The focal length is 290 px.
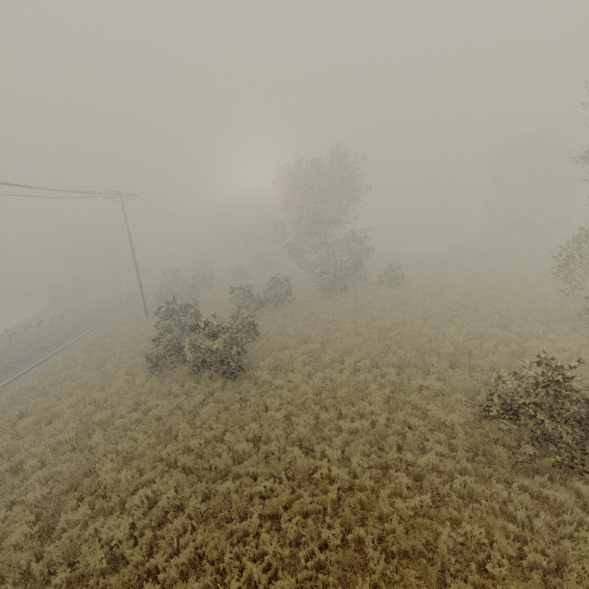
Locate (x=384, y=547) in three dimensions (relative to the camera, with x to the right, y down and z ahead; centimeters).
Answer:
(200, 564, 657)

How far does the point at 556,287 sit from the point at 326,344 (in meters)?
18.6

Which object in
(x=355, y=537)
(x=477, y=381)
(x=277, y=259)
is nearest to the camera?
(x=355, y=537)

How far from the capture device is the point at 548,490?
709 cm

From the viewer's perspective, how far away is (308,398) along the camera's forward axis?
1201 cm

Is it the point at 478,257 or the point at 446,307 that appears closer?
the point at 446,307

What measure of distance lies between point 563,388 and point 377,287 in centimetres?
2161

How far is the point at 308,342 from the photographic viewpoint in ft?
57.9

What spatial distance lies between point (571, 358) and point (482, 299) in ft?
29.7

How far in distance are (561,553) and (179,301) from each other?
20.3 metres

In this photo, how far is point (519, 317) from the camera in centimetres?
1733

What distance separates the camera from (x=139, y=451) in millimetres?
10609

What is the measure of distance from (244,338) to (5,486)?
12.1 meters

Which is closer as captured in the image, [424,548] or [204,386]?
[424,548]

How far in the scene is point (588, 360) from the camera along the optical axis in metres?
12.0

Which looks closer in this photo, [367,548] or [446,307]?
[367,548]

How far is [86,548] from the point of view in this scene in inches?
282

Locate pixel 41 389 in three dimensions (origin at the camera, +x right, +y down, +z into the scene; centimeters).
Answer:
(-1454, 548, 1695)

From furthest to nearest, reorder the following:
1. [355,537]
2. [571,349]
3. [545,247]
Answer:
[545,247]
[571,349]
[355,537]

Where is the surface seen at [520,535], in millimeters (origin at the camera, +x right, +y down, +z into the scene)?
(4957, 5280, 6461)

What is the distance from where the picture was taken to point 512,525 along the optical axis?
259 inches
